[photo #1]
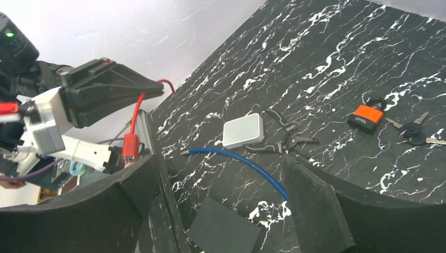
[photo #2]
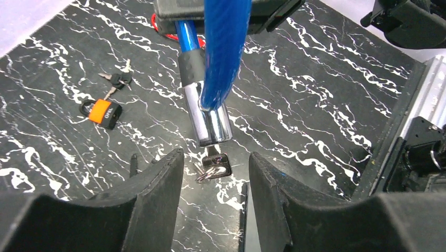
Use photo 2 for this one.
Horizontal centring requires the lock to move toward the right.
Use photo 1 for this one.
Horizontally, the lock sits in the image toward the right.
